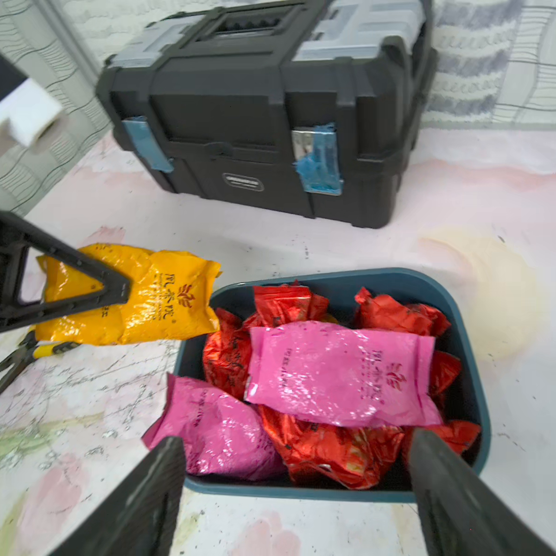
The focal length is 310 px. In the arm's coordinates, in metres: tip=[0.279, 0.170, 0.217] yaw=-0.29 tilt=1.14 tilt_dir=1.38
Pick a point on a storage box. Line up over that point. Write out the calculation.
Storage box: at (335, 493)
Spot straight below the gripper: (340, 493)
Error right in the picture ≈ -0.003 m
Error up in the picture ≈ 0.000 m
Picture right, in the arm's axes = (cos(yaw), sin(yaw)) = (cos(-0.29), sin(-0.29)) = (0.958, -0.286)
Picture up, in the arm's axes = (-sin(yaw), cos(yaw)) = (0.286, 0.958)
Move = error right × picture right + error up × picture up = -0.003 × (0.958, -0.286) + 0.000 × (0.286, 0.958) = (-0.003, 0.001) m
Target = tip + move = (0.279, 0.170) + (-0.003, 0.001) = (0.276, 0.171) m
Distance to move = √((-0.003)² + 0.001²) = 0.003 m
Lined up to begin with (within 0.02 m)? 0.003 < 0.02, so yes
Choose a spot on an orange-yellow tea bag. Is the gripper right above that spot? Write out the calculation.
Orange-yellow tea bag: at (162, 293)
Spot straight below the gripper: (340, 493)
Error right in the picture ≈ -0.106 m
Error up in the picture ≈ 0.104 m
Picture right, in the arm's axes = (cos(yaw), sin(yaw)) = (cos(-0.29), sin(-0.29)) = (0.958, -0.286)
Picture up, in the arm's axes = (-sin(yaw), cos(yaw)) = (0.286, 0.958)
Move = error right × picture right + error up × picture up = -0.106 × (0.958, -0.286) + 0.104 × (0.286, 0.958) = (-0.072, 0.130) m
Target = tip + move = (0.279, 0.170) + (-0.072, 0.130) = (0.207, 0.300) m
Distance to move = √((-0.072)² + 0.130²) = 0.149 m
Lined up (within 0.02 m)? 0.149 ≥ 0.02, so no
